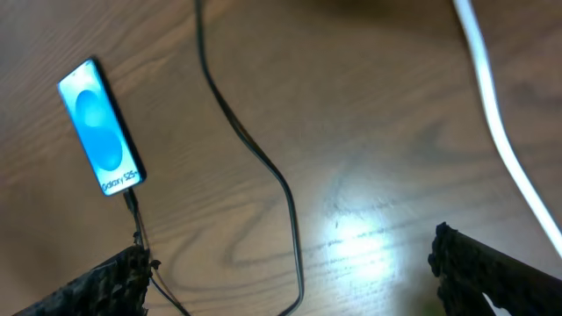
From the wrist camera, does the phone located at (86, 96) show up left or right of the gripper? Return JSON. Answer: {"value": "left"}
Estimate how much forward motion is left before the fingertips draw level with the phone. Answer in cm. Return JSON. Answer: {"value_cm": 26.4}
